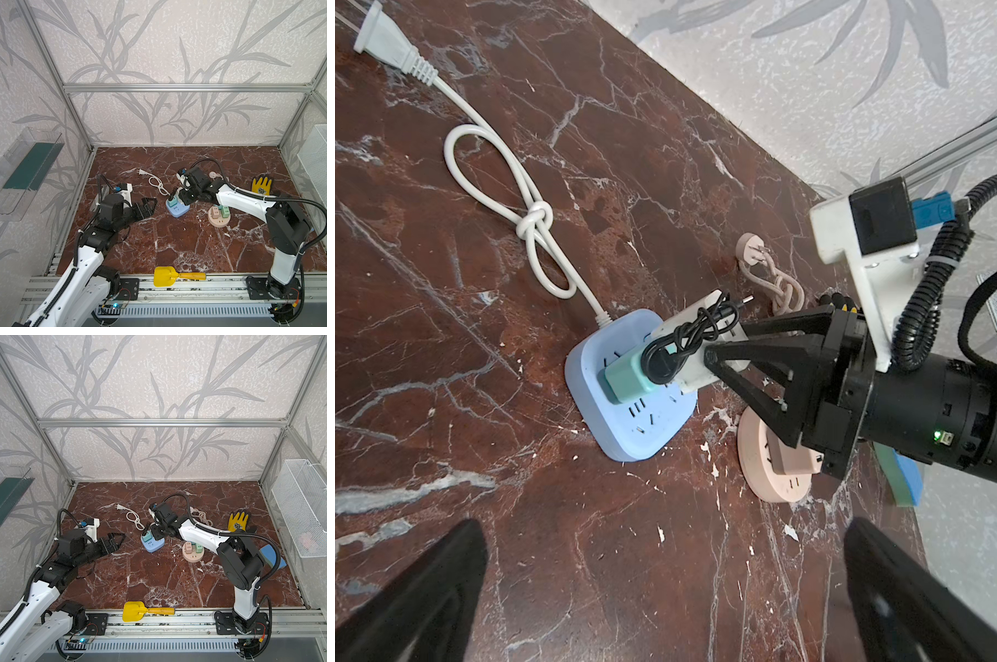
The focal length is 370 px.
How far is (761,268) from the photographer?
1.752 feet

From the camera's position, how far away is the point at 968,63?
0.589m

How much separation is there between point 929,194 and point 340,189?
3.099ft

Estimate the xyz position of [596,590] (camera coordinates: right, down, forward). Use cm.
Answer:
(-4.8, 16.7, 25.4)

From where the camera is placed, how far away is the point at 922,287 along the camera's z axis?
187 mm

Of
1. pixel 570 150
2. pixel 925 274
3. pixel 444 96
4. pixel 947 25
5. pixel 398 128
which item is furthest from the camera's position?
pixel 947 25

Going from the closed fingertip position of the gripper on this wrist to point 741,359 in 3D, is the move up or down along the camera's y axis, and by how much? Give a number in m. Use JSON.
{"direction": "up", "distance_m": 0.033}

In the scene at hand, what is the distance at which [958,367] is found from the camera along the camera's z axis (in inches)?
8.06

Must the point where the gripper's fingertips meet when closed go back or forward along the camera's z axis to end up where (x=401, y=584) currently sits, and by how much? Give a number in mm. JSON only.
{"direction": "back", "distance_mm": 24}

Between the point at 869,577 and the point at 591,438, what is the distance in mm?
226

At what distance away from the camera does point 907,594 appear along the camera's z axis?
0.071 metres

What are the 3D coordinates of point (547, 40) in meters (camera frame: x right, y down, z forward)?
(-0.119, -0.270, 0.366)

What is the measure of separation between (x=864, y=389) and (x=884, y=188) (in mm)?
93

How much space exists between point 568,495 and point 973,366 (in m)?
0.258

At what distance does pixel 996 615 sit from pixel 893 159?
0.781m

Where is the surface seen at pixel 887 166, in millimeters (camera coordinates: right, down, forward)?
(466, -324, 781)

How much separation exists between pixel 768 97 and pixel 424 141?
0.537 metres

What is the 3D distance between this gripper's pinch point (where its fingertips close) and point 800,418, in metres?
0.149

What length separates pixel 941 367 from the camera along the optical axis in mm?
204

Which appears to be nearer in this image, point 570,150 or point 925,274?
point 925,274

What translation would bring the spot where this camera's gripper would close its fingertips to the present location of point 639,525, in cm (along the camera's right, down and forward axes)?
(-2.1, 9.2, 19.5)

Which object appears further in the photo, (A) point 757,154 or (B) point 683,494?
(A) point 757,154

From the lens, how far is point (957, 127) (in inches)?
27.61

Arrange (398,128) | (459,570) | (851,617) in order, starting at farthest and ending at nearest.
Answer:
(851,617), (398,128), (459,570)

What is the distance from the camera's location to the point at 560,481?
258mm

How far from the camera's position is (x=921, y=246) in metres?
0.189

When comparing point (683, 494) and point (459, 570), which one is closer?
point (459, 570)
